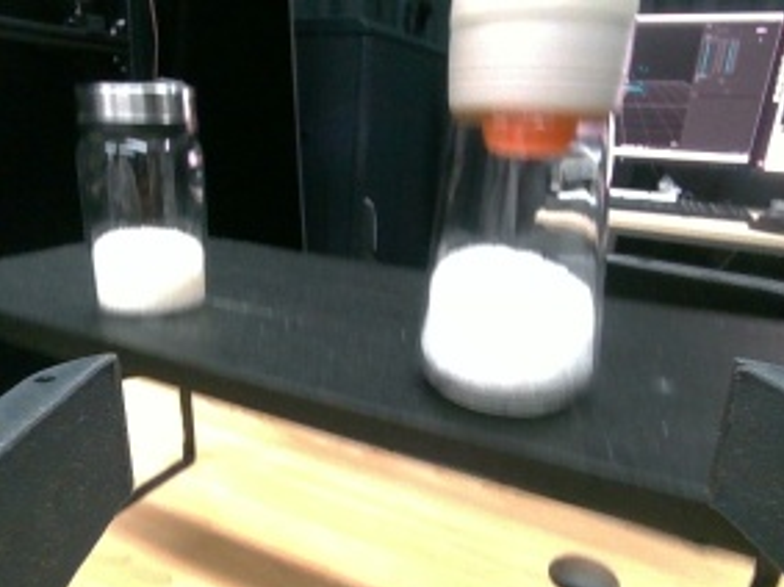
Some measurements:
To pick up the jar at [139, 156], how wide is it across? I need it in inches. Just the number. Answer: 2.2
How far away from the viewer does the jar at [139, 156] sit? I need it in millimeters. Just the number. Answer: 274
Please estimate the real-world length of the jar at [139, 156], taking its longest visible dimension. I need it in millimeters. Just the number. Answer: 105
